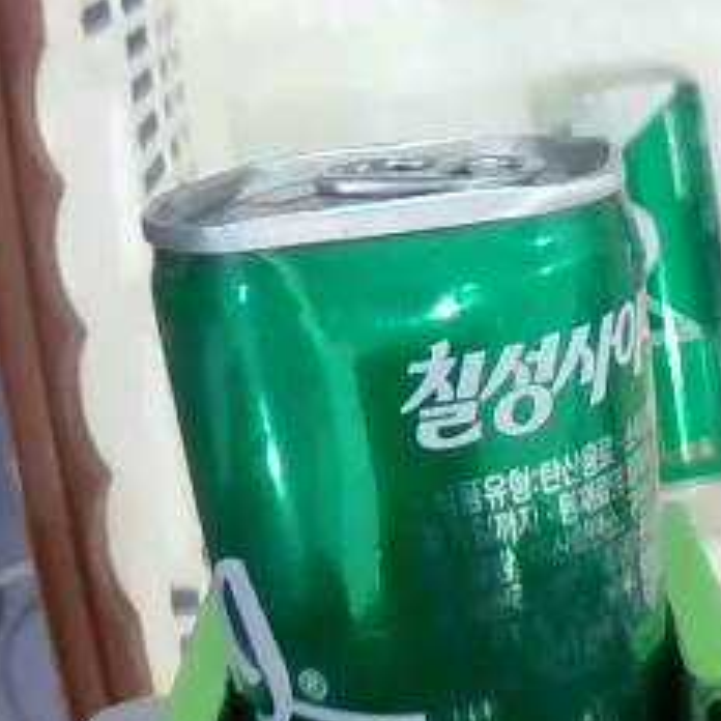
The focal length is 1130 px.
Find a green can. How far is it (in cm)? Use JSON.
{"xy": [405, 334], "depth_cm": 9.9}
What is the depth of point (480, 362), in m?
0.100
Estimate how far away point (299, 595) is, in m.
0.106
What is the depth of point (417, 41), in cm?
39.8
